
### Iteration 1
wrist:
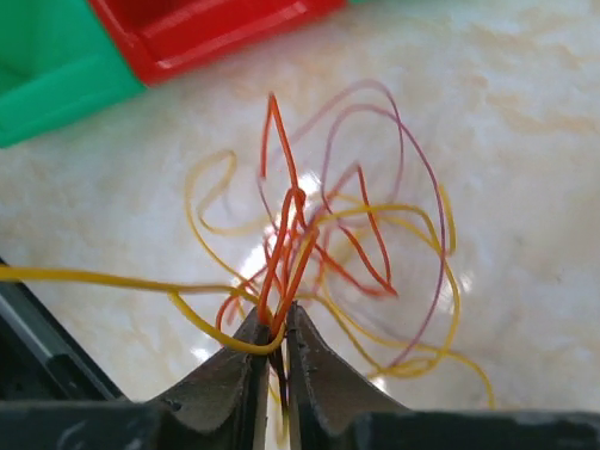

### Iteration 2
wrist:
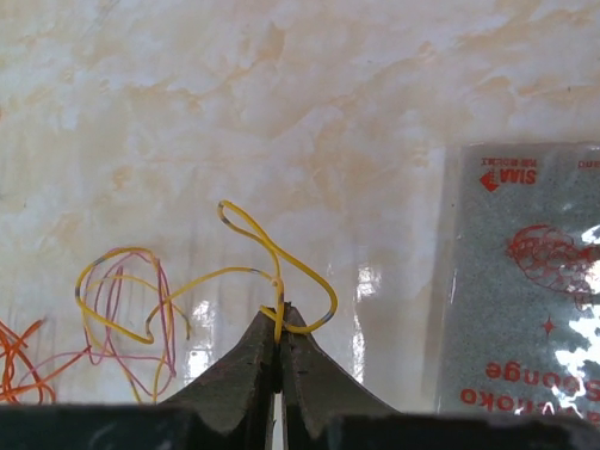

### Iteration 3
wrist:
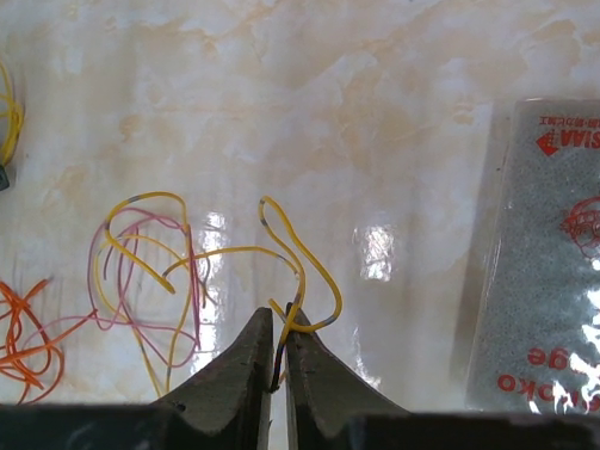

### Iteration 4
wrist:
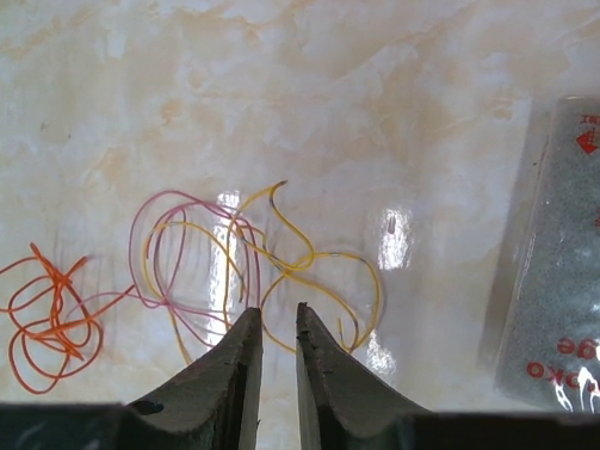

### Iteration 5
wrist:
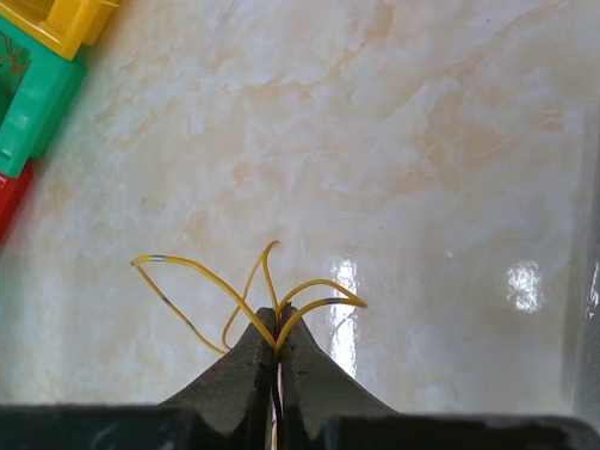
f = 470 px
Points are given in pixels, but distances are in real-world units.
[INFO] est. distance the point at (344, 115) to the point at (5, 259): 0.41 m
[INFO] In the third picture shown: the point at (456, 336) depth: 0.19 m
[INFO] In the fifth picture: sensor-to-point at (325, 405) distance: 0.07 m
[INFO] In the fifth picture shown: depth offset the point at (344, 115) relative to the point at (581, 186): 0.07 m
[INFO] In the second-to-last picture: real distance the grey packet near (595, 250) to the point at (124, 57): 0.25 m
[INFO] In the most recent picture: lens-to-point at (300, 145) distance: 0.26 m
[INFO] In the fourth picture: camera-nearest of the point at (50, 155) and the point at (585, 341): the point at (585, 341)
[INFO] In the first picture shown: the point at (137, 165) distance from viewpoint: 0.30 m
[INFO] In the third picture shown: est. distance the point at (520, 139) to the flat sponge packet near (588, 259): 0.05 m
